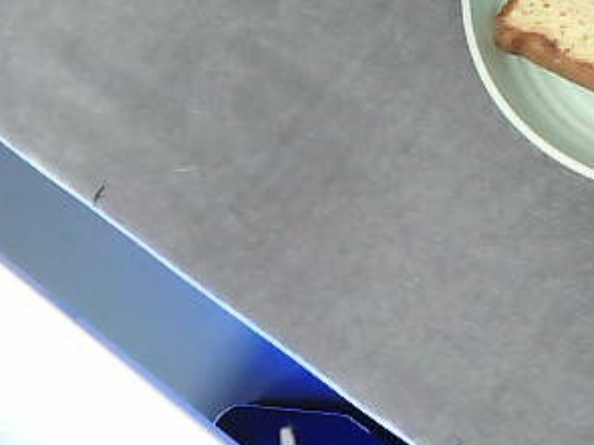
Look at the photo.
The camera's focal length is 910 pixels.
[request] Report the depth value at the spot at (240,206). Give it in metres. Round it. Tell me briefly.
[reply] The depth of the spot at (240,206) is 0.42 metres.
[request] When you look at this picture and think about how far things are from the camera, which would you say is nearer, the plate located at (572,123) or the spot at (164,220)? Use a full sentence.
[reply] Depth-wise, of the plate located at (572,123) and the spot at (164,220), the nearer is the plate located at (572,123).
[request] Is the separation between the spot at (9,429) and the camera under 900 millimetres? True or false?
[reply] true
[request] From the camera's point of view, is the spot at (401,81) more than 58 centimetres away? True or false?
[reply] false
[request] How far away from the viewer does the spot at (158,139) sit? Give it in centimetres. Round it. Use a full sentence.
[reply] The distance between the lens and the spot at (158,139) is 45 centimetres.
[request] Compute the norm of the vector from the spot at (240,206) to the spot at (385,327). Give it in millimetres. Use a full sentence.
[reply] In the real scene, the spot at (240,206) and the spot at (385,327) are separated by 92 millimetres, point to point.
